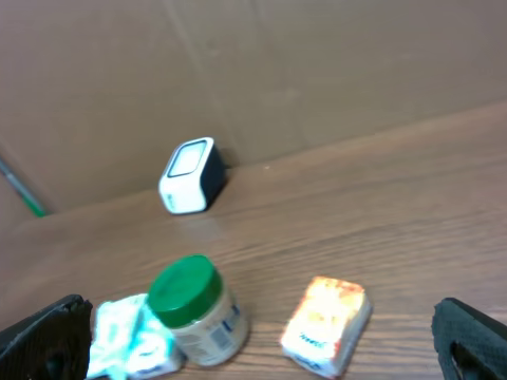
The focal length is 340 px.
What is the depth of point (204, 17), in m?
0.56
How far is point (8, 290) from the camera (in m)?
0.63
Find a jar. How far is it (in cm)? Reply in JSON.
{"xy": [190, 299], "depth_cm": 27.8}
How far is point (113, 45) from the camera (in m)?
0.63
